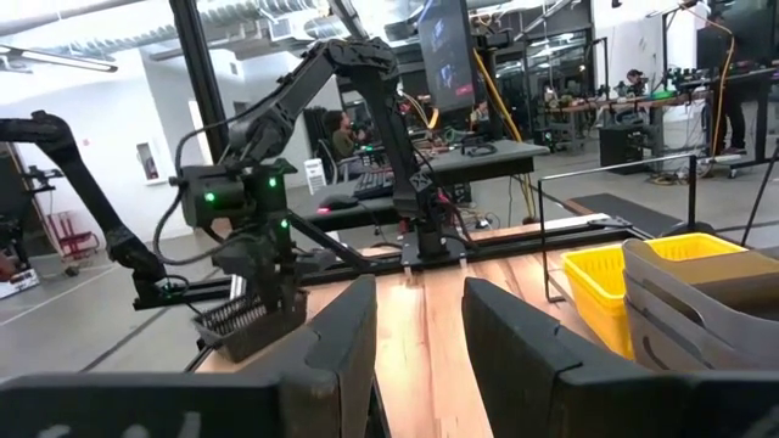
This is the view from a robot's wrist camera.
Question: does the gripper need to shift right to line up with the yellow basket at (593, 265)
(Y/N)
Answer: Y

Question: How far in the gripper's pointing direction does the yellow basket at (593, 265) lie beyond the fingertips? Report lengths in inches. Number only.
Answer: 11.3

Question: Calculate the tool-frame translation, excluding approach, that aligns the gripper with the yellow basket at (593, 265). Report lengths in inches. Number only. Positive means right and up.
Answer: (8.5, -5.5)

